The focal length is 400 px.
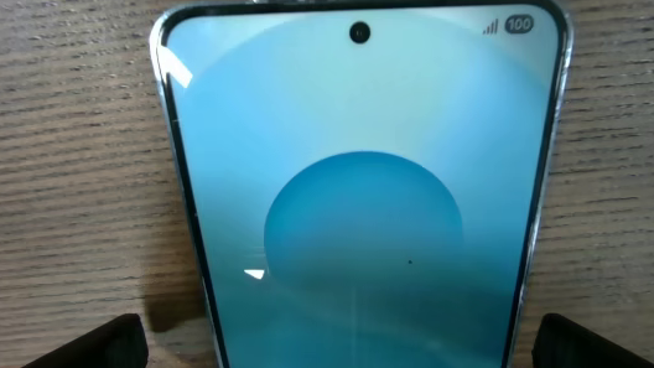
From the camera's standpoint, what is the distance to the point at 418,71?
0.074 meters

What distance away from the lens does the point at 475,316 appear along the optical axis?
0.308 ft

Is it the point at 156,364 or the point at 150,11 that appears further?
the point at 156,364

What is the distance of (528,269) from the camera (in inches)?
3.68

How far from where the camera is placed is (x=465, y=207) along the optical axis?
0.272 ft

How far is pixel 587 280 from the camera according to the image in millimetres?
97

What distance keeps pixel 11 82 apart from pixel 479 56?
0.090 meters

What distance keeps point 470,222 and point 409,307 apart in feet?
0.083

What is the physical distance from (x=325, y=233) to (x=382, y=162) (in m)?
0.020

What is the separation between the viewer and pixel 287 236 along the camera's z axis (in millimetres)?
87

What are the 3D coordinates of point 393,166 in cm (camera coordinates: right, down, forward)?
(1.3, -0.3, 8.0)

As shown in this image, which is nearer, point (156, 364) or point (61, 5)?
point (61, 5)

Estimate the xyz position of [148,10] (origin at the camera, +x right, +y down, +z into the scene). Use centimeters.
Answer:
(-3.3, -3.2, 7.5)

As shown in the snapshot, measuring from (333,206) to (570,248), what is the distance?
59mm

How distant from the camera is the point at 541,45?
0.072m

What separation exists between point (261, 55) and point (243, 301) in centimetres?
5.5

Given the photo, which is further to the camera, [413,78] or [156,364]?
[156,364]

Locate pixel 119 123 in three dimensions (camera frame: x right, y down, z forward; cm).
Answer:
(-4.2, -1.2, 8.4)

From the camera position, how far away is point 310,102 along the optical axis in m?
0.076

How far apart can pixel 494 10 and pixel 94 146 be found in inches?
3.28

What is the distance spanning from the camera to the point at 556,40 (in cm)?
7.2
